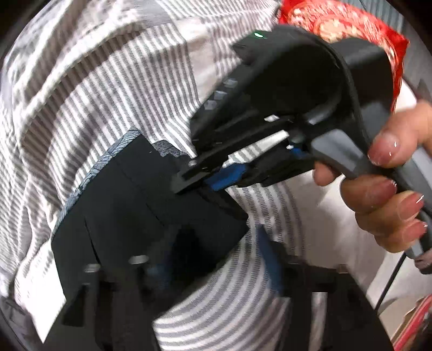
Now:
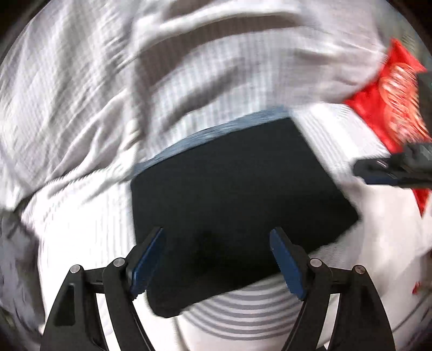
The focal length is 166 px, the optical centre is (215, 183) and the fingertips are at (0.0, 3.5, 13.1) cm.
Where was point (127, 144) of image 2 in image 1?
[49, 216]
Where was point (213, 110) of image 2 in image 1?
[92, 161]
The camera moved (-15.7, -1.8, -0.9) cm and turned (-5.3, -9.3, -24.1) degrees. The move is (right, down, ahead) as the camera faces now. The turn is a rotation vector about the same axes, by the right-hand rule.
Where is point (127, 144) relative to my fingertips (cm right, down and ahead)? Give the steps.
Match in image 1: (49, 216)
Lens distortion: too large to triangulate
Estimated depth ≈ 29.5 cm
Right of the camera ≈ -17.9 cm
Down from the camera ≈ -8.0 cm
Offset = (right, down, depth) − fingertips = (-17.9, -8.0, 29.5) − (0.0, 3.5, 13.1) = (-17.9, -11.5, 16.4) cm
Is that point where the fingertips would close? no
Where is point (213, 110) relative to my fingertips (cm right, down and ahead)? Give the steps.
Match in image 1: (92, 161)
Lens distortion: too large to triangulate
Estimated depth ≈ 30.7 cm
Right of the camera ≈ -0.4 cm
Down from the camera ≈ -14.5 cm
Offset = (right, down, depth) − fingertips = (-0.4, -14.5, 30.7) − (0.0, 3.5, 13.1) = (-0.4, -18.0, 17.6) cm
Is that point where the fingertips would close? no
